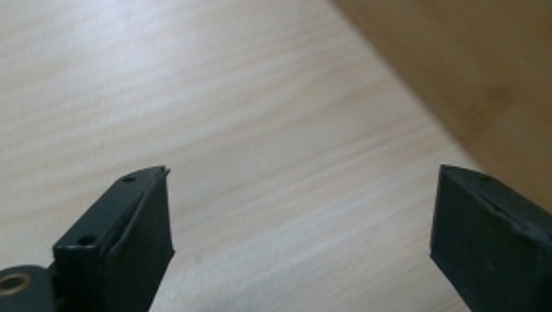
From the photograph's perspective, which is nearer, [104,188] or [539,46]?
[539,46]

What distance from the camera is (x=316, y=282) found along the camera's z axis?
13.7cm

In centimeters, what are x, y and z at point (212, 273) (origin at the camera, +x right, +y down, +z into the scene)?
(-2.1, 4.0, 13.8)

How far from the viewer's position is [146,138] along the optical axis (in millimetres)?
168

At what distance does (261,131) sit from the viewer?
6.75 inches

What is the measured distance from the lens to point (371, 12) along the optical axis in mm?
192

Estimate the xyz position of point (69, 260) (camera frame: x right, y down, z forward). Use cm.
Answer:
(-3.3, 1.7, 6.5)

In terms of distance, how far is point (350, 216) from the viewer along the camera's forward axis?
15.1cm

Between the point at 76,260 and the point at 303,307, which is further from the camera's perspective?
the point at 303,307

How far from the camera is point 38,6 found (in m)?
0.21

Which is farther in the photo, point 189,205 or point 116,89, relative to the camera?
point 116,89

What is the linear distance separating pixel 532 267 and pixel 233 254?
95 millimetres

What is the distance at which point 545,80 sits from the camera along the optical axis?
0.406 ft

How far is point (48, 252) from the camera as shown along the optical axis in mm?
139

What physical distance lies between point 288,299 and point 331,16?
14.7cm

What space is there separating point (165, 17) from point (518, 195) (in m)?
0.18

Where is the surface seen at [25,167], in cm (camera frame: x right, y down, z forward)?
(-9.8, 0.4, 15.8)

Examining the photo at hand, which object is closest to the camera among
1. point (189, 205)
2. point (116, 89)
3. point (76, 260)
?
point (76, 260)

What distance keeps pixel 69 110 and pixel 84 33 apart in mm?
50

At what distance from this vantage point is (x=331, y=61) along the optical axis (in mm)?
196

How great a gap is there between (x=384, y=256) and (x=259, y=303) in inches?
1.82

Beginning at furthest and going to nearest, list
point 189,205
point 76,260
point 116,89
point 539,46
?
point 116,89
point 189,205
point 539,46
point 76,260

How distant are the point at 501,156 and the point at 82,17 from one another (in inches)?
8.00
